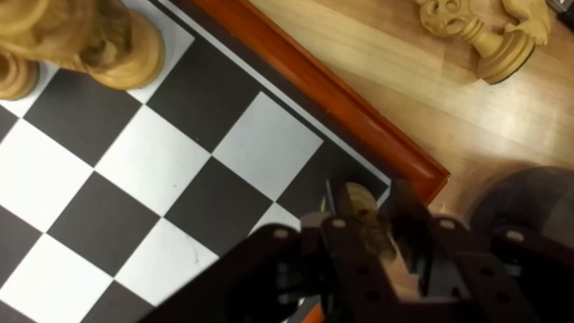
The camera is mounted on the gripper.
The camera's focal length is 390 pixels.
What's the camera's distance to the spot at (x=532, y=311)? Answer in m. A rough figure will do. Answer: about 0.08 meters
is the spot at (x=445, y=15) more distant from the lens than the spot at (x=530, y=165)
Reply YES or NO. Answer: NO
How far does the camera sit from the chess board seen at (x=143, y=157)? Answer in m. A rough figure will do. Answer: about 0.19 meters
